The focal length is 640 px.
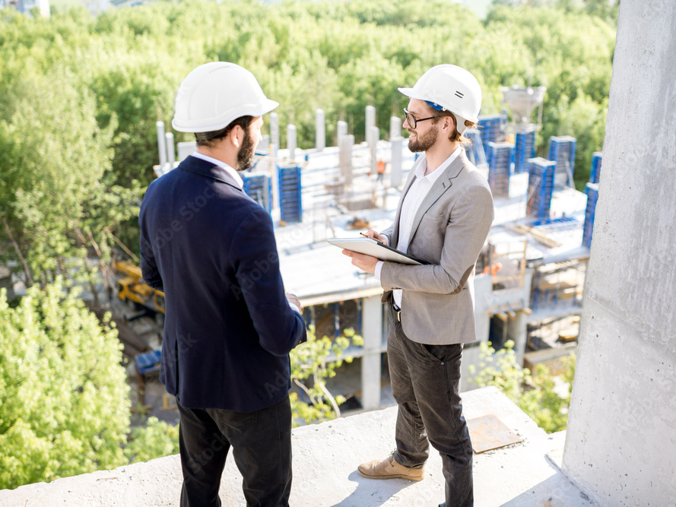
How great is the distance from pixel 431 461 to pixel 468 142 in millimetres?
1784

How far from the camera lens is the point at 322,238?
20.6 metres

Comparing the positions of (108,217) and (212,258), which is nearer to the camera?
(212,258)

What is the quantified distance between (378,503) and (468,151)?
24.0 metres

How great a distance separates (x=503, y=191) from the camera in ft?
81.8

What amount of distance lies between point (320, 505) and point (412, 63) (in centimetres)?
4602

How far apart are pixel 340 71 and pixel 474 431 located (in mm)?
42888

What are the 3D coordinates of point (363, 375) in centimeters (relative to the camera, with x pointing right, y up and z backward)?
(74, -356, -1863)

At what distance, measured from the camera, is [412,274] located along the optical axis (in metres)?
2.72

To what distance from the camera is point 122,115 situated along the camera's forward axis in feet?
106

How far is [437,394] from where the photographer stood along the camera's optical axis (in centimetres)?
285

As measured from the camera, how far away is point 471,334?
9.41 ft

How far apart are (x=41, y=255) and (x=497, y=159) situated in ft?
56.8

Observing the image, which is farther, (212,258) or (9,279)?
(9,279)

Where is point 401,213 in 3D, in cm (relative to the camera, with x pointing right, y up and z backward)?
(30, 19, -306)

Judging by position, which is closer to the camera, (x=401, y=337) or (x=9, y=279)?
(x=401, y=337)

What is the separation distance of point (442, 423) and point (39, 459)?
389 inches

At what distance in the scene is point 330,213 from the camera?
22.8 meters

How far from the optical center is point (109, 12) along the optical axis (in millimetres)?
51903

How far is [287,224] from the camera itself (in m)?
21.6

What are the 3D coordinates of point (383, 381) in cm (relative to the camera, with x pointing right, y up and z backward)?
(146, -407, -2028)

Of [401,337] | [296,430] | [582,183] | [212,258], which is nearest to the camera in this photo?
[212,258]

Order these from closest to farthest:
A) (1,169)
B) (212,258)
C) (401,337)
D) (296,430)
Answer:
(212,258) < (401,337) < (296,430) < (1,169)
